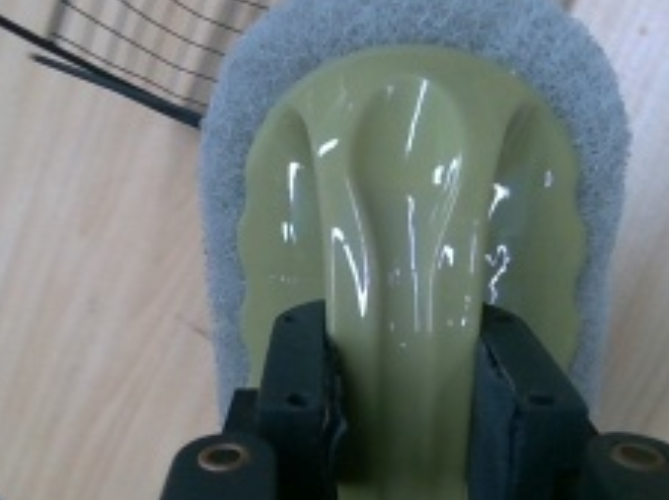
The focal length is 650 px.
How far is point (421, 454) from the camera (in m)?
0.092
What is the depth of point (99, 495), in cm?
33.7
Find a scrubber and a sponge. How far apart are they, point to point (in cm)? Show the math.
Scrubber: at (418, 131), depth ≈ 8.7 cm
Sponge: at (469, 16), depth ≈ 9.6 cm
Offset in the image plane ≈ 2.2 cm
Depth offset = 9.6 - 8.7 = 0.9 cm
Total distance = sqrt(offset in the image plane^2 + depth offset^2) = sqrt(2.2^2 + 0.9^2) = 2.4 cm
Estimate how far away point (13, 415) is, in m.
0.370
